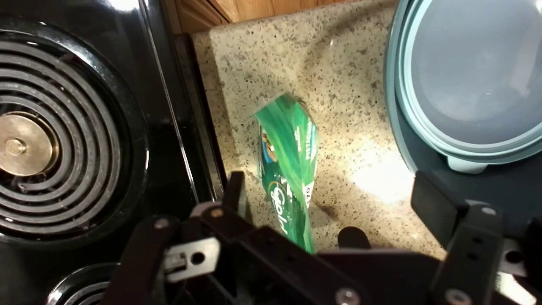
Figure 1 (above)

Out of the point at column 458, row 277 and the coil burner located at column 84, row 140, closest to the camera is the point at column 458, row 277.
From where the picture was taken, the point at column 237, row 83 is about 33.8 cm away.
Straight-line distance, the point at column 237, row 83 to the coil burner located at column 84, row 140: 15.9 cm.
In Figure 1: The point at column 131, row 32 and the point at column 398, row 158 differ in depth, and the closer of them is the point at column 131, row 32.
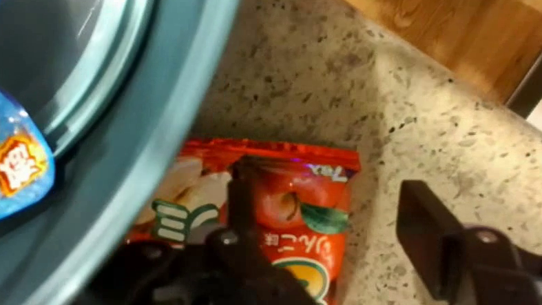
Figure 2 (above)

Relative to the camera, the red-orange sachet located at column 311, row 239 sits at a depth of 21.3 cm.
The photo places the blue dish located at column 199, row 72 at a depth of 10.0 cm.
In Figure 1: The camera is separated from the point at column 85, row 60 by 27.5 cm.
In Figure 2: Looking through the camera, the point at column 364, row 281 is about 22.9 cm away.
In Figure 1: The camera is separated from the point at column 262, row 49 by 33.0 cm.
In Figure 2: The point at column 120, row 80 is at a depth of 18.0 cm.
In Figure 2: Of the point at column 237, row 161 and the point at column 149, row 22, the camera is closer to the point at column 149, row 22.
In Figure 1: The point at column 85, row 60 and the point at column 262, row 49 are 16.6 cm apart.
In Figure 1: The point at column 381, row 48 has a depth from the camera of 33.3 cm.
